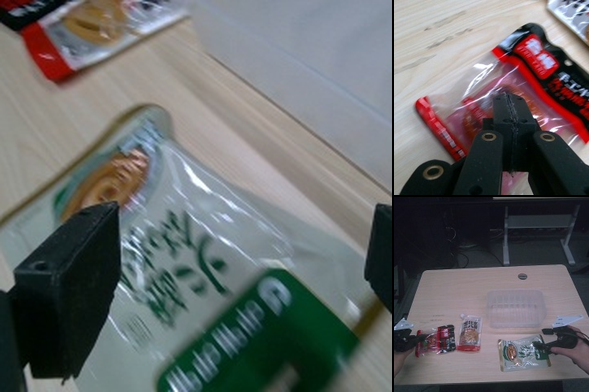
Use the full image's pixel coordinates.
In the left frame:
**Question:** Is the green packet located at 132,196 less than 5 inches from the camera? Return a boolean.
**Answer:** False

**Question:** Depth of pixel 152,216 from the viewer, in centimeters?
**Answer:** Approximately 17.7 centimeters

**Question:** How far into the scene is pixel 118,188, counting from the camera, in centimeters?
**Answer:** Approximately 18.7 centimeters

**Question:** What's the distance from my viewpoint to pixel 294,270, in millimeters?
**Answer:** Approximately 154 millimeters

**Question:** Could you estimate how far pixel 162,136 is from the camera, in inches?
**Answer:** Approximately 7.6 inches

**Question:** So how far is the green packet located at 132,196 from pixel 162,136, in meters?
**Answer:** Approximately 0.037 meters

